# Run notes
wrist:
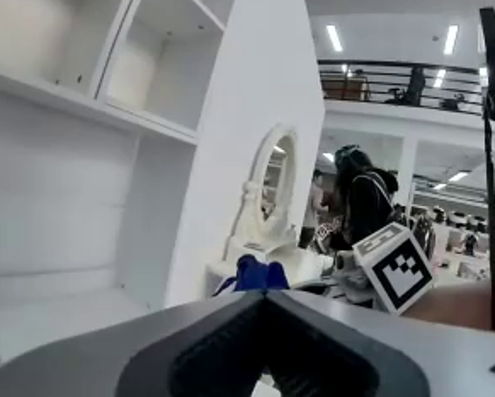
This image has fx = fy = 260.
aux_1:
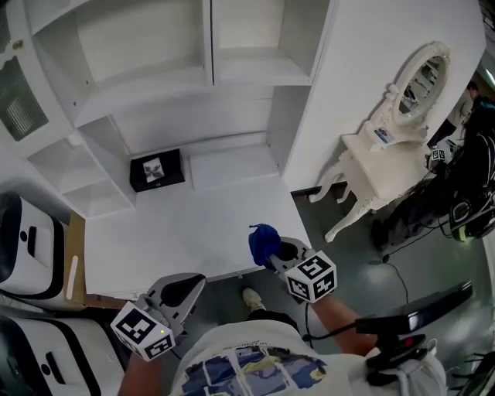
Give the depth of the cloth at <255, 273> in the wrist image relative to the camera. about 25.3 cm
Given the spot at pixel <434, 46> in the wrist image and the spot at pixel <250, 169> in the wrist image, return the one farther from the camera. the spot at pixel <434, 46> in the wrist image
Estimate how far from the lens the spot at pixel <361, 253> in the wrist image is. about 26.4 cm
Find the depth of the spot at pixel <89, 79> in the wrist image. about 38.1 cm
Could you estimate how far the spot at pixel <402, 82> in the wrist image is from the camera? about 402.7 cm
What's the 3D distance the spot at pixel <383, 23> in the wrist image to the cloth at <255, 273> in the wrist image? about 587.2 cm
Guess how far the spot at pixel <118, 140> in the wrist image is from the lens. about 69.9 cm
